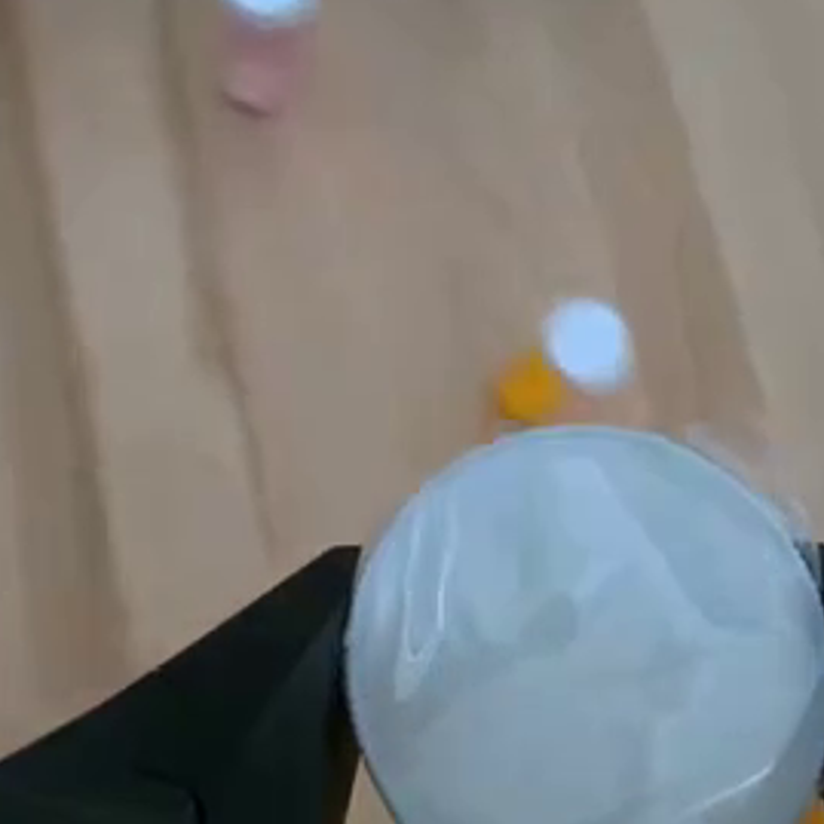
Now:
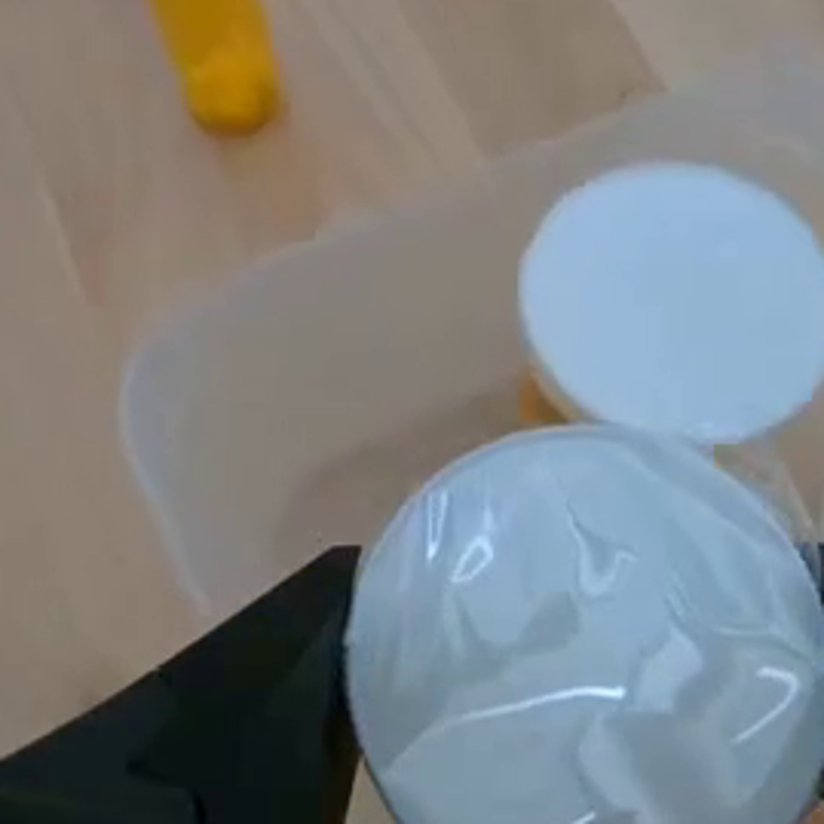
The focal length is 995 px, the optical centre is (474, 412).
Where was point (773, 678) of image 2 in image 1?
moved
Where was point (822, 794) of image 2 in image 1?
on the gripper
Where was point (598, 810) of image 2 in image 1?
moved
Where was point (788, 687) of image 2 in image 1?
moved
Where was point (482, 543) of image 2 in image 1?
moved
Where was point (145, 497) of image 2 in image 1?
hidden
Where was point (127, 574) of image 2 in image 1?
hidden
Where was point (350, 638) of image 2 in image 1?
on the gripper
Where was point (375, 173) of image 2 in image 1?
hidden
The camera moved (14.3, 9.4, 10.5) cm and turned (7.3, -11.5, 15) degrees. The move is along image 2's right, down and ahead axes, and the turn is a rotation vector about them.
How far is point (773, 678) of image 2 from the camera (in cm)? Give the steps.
Match in image 1: it moved, so can't triangulate
Depth by eye: about 8.9 cm
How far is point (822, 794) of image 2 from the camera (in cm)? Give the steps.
Match in image 1: it moves with the camera, so can't triangulate
Depth by eye: about 9.1 cm
